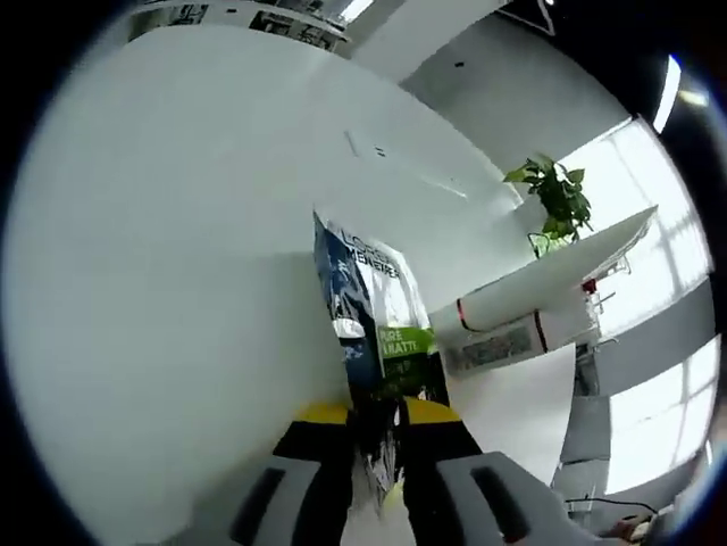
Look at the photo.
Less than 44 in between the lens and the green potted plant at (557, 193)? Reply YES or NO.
YES
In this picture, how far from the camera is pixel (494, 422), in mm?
~190 mm
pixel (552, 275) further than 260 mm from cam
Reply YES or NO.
NO
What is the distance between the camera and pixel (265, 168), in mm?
~143 mm
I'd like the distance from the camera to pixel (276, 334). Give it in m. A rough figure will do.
~0.11 m
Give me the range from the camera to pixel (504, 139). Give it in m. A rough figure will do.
~1.83 m
